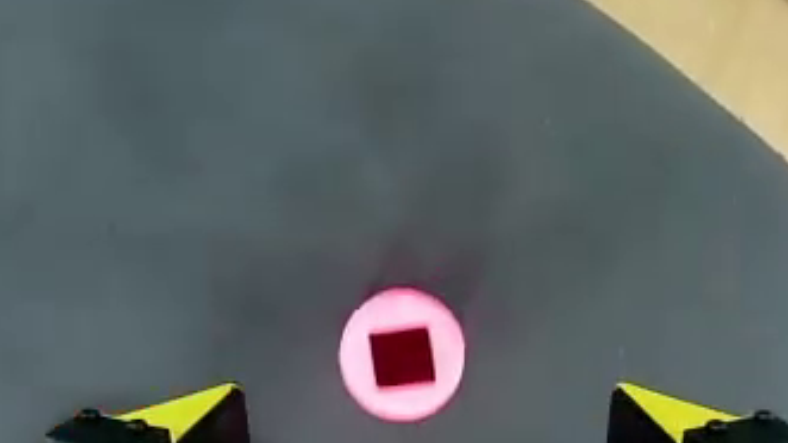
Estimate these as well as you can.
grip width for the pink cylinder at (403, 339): 3 centimetres.
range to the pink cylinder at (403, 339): 13 centimetres.
